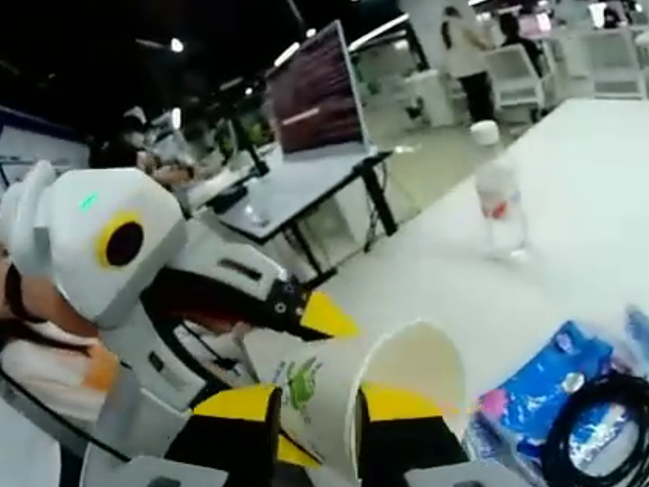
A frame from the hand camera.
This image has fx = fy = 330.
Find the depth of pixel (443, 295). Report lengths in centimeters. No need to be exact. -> I'd estimate 40 cm.
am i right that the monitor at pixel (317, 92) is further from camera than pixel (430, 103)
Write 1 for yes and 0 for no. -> 0
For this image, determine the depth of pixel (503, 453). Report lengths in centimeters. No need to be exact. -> Pixel (503, 453) sits about 18 cm away.
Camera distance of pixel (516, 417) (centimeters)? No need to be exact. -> Close to 20 cm.
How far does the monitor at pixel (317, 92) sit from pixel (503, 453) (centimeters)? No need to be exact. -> It comes to 63 cm.
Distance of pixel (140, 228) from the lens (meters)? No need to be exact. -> Maybe 0.13 m.
